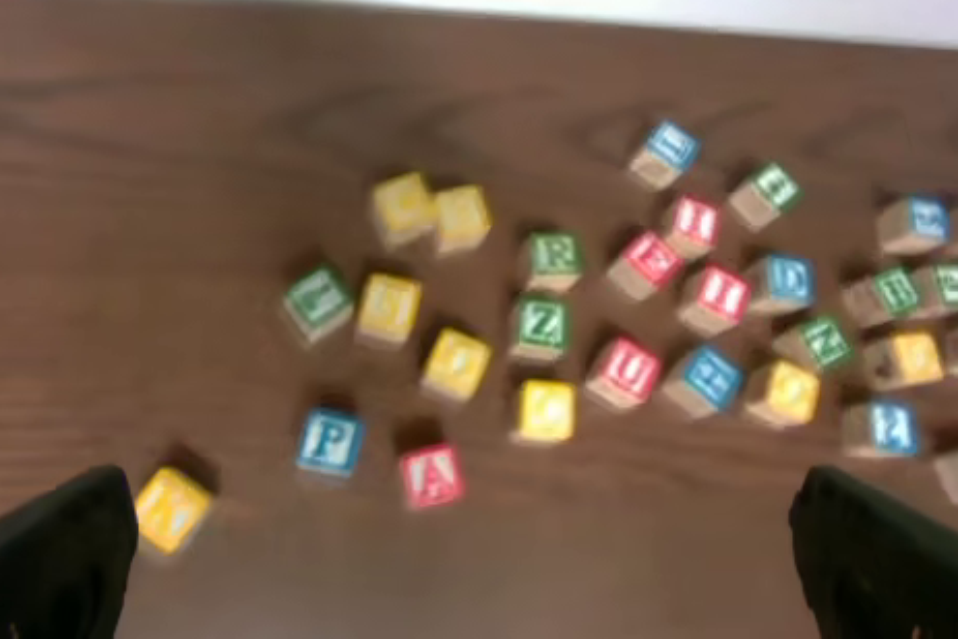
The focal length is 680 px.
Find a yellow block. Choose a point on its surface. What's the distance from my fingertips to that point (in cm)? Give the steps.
Where the fingertips would meet: pixel (451, 505), depth ≈ 9.5 cm
Yellow block: pixel (547, 393), depth ≈ 38.9 cm
Ahead = object depth − fingertip depth = 38.9 − 9.5 = 29.4 cm
Right of the fingertips ≈ 5.2 cm
Down from the fingertips ≈ 3.9 cm
Total distance = √(ahead² + right² + down²) = √(29.4² + 5.2² + 3.9²) = 30.1 cm
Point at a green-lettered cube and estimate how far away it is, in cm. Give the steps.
Location: (317, 300)
Edge pixels: (293, 321), (344, 286)
Size in pixels = √((344 − 293)² + (321 − 286)²) = 62 px
Real size ≈ 3.5 cm
Distance = focal length × real size / size in pixels = 680 × 3.5 / 62 = 38.4 cm
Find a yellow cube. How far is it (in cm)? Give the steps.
Location: (174, 503)
Edge pixels: (141, 491), (193, 528)
Size in pixels = √((193 − 141)² + (528 − 491)²) = 64 px
Real size ≈ 3.3 cm
Distance = focal length × real size / size in pixels = 680 × 3.3 / 64 = 35.1 cm
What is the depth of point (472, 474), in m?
0.397
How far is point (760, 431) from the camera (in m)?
0.437
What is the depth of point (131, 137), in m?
0.432
